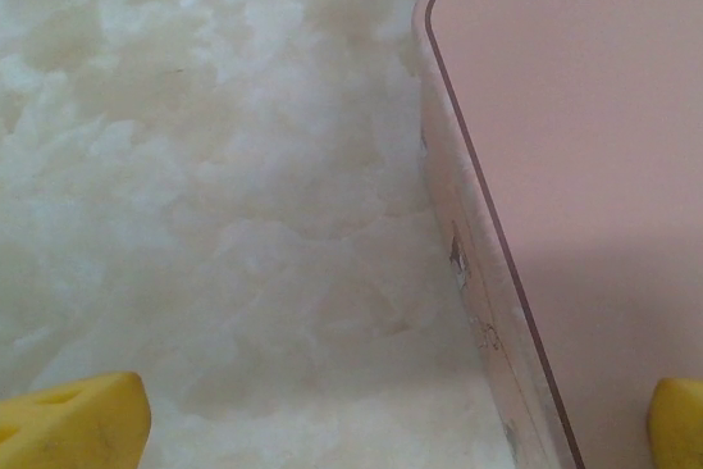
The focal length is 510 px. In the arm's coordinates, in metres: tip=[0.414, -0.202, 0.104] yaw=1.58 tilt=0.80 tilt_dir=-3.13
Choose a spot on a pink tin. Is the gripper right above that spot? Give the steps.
Pink tin: pixel (619, 82)
Spot straight below the gripper: (396, 400)
Error right in the picture ≈ 0.051 m
Error up in the picture ≈ 0.069 m
Picture right, in the arm's axes = (cos(yaw), sin(yaw)) = (cos(1.58), sin(1.58)) = (-0.009, 1.000)
Picture up, in the arm's axes = (-sin(yaw), cos(yaw)) = (-1.000, -0.009)
Move = error right · picture right + error up · picture up = 0.051 · (-0.009, 1.000) + 0.069 · (-1.000, -0.009) = (-0.069, 0.050) m
New position = tip + move = (0.414, -0.202) + (-0.069, 0.050) = (0.345, -0.152) m
Distance to move = √((-0.069)² + 0.050²) = 0.085 m
Lined up (within 0.02 m)? 0.085 ≥ 0.02, so no
